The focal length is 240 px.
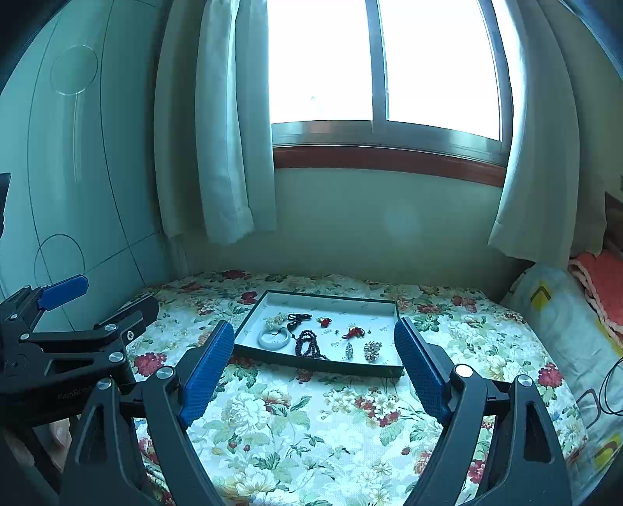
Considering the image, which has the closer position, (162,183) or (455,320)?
(455,320)

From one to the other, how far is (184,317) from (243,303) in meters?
0.17

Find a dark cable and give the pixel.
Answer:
(611, 385)

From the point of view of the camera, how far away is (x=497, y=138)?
0.63 metres

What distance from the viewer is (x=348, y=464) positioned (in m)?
0.24

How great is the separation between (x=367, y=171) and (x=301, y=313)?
0.46 meters

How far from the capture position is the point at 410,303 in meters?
0.63

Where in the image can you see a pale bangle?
[273, 339]

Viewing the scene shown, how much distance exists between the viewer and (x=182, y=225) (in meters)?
0.75

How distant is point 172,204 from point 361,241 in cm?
65.8

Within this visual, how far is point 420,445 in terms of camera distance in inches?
9.79

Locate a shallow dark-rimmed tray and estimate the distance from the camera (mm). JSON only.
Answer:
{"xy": [249, 315], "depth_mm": 520}

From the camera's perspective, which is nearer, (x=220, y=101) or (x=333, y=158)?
(x=220, y=101)

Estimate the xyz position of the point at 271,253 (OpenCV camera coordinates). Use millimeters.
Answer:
(-155, -25, 852)

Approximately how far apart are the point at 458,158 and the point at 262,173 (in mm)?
614

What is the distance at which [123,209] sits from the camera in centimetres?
62.9

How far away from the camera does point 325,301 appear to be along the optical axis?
589mm

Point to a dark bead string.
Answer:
[308, 345]

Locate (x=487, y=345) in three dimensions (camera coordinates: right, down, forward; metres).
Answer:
(0.396, 0.196, 0.415)

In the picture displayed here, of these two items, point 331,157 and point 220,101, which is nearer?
point 220,101

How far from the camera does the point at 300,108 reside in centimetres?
76.9
